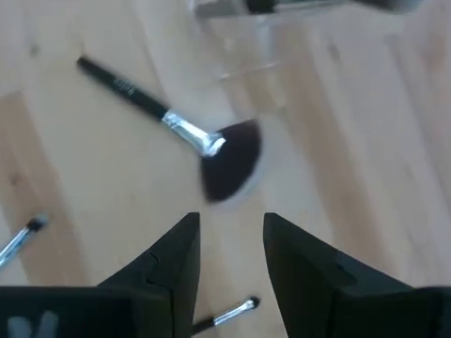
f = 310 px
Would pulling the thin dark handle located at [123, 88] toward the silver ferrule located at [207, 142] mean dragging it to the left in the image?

no

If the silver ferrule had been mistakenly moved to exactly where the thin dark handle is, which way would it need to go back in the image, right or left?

right

